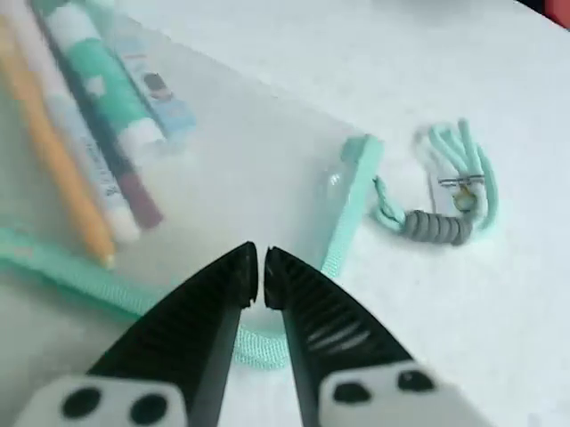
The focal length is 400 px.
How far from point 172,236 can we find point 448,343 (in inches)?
5.66

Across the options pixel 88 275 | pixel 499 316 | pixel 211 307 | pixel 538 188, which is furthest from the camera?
pixel 538 188

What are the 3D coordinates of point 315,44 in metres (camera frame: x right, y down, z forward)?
(0.015, -0.121, 0.286)

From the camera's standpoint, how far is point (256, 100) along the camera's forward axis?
9.75 inches

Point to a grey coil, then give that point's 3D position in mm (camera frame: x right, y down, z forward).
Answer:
(436,227), at (80, 8, 226)

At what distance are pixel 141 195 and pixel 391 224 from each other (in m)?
0.134

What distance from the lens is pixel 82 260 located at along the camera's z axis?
175 mm

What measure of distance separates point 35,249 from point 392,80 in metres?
0.241

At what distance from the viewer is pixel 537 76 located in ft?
1.114

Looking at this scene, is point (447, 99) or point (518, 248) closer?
point (518, 248)

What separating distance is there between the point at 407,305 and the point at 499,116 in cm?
17.9

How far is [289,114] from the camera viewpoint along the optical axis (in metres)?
0.249

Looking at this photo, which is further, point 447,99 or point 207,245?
point 447,99

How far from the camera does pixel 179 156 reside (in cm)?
21.5

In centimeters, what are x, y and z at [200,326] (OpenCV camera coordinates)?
(-2.3, 2.7, 9.8)

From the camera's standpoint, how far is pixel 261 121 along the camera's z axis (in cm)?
24.1

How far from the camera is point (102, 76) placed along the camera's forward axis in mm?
222

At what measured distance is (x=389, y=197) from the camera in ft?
0.772
